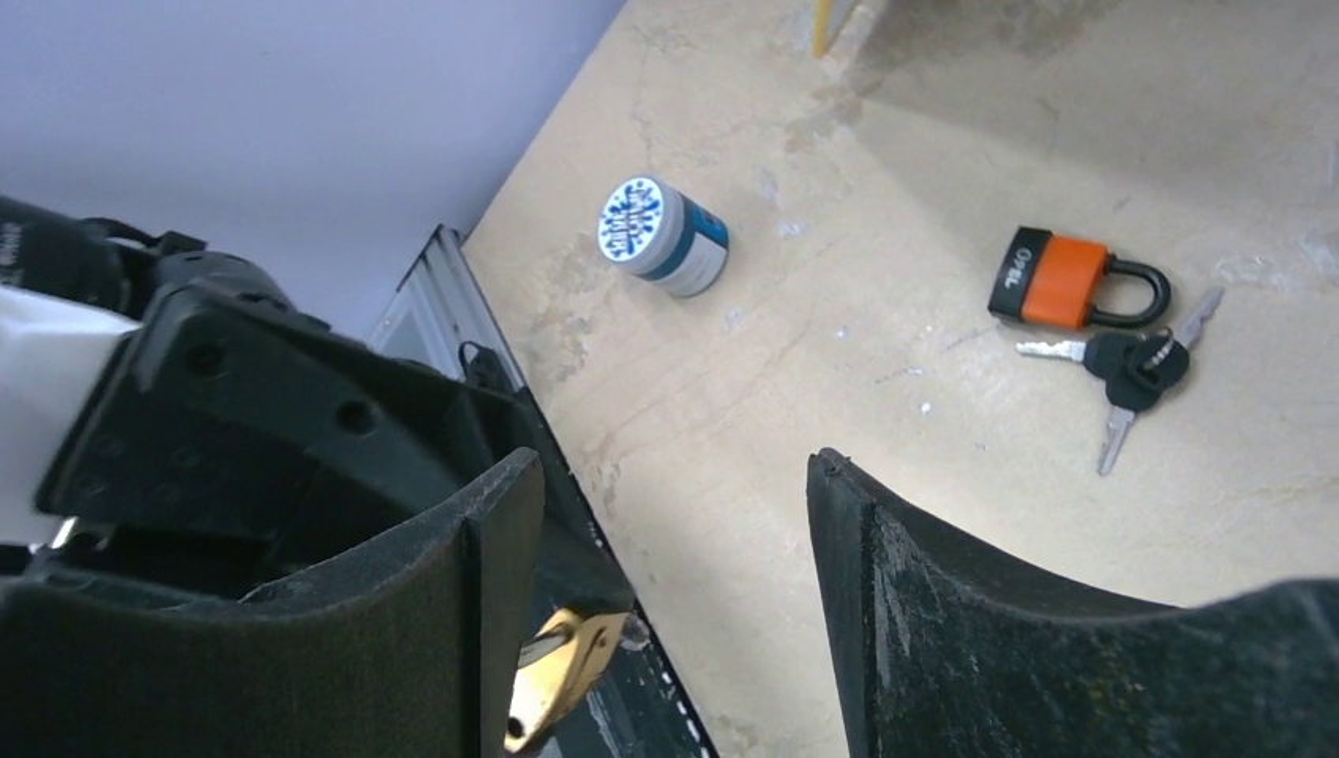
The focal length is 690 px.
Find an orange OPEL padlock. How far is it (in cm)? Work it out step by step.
Location: (1052, 269)
Endpoints: (1073, 328), (1093, 242)
Apparent span = sqrt((1093 - 1073)^2 + (328 - 242)^2) = 88 px
Real span: about 4.1 cm
Distance from the camera = focal length * real span / apparent span = 690 * 4.1 / 88 = 32.1 cm
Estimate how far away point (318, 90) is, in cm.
59.5
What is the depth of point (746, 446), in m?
0.444
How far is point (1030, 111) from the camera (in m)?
0.369
